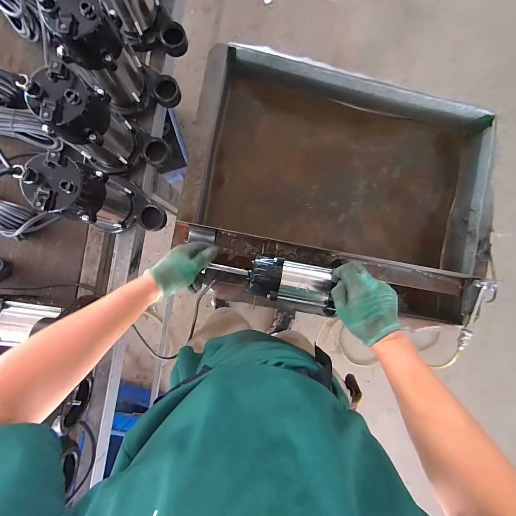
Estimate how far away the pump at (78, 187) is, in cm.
47.0
